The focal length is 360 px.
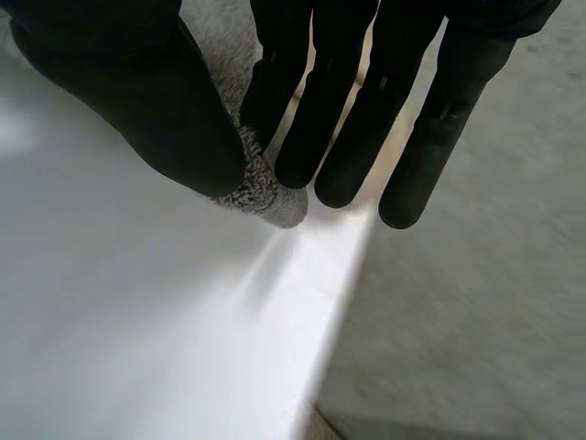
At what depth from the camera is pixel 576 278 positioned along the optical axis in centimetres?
66.9

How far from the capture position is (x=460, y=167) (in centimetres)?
64.6

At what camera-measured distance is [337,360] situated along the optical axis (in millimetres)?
1045

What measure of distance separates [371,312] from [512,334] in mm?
308

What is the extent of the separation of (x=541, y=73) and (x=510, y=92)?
0.04 meters

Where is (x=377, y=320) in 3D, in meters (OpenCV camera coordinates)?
(0.221, 0.260, 0.906)

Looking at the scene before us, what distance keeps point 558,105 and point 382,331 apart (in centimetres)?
62.0

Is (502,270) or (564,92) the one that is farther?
(502,270)

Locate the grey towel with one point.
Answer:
(265,194)

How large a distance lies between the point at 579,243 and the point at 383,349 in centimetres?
51.5

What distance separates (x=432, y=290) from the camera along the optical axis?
0.80 meters

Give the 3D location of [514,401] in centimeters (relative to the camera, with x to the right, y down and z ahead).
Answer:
(55.1, 45.2, 87.7)

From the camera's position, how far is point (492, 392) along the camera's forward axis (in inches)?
35.04

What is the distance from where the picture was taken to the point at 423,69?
0.59 m

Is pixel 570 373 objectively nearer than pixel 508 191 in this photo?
No

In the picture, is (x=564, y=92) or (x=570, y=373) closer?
(x=564, y=92)

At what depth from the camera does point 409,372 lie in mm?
960

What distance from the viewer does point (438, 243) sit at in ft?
2.42
